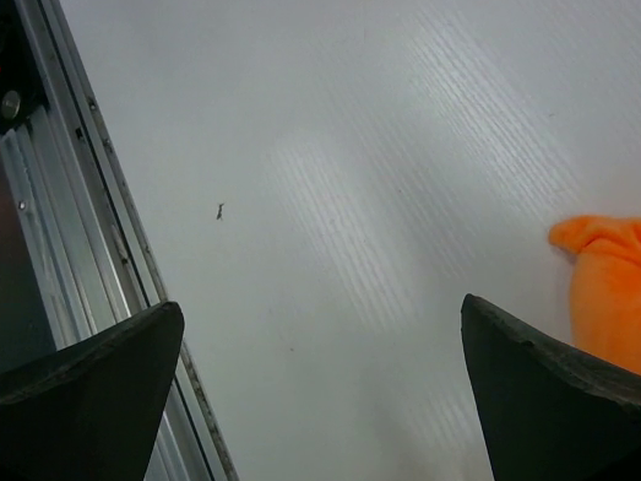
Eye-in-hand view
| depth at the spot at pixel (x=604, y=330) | 201 millimetres. |
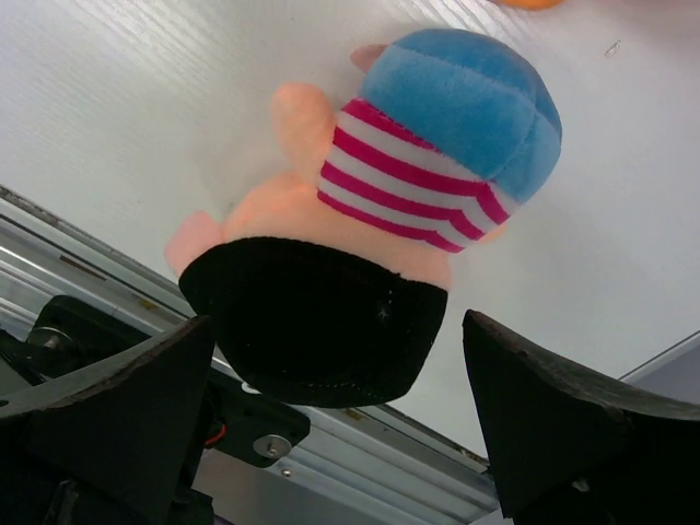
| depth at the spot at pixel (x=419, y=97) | 141 millimetres. |
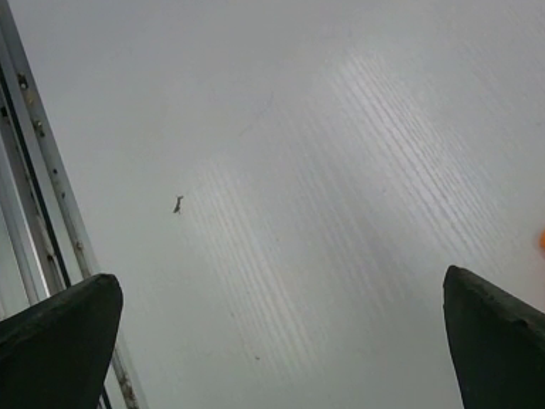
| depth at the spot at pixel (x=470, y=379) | 123 millimetres. |
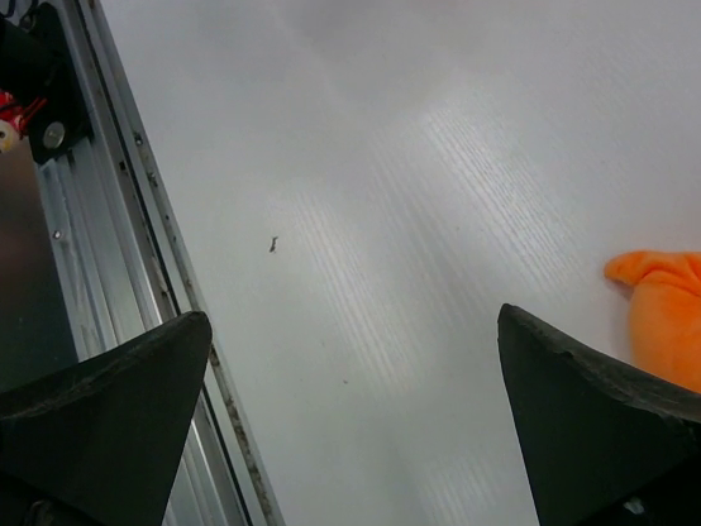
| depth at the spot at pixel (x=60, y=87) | 506 millimetres. |
